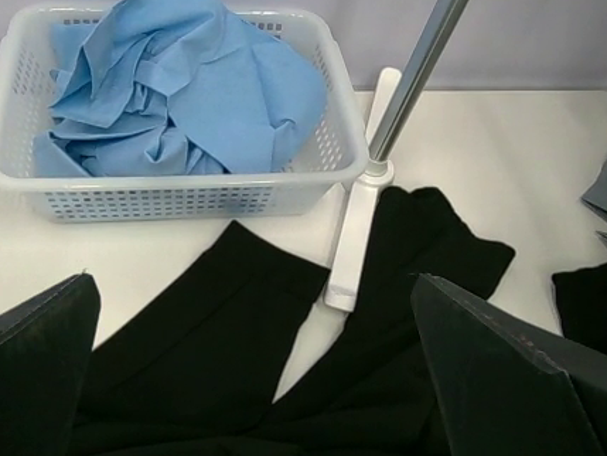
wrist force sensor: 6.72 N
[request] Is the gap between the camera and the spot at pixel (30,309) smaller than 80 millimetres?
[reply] No
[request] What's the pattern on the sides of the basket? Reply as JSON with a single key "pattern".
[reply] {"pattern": "grid of small holes"}
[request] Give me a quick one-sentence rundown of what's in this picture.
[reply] A white plastic basket holding blue fabric sits on a white surface behind some black fabric, with a metal pole on a white foot beside it and dark gripper fingers at the edges.
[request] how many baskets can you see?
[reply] There is one basket.
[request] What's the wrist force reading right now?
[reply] The wrist force sensor reads 6.72 N.
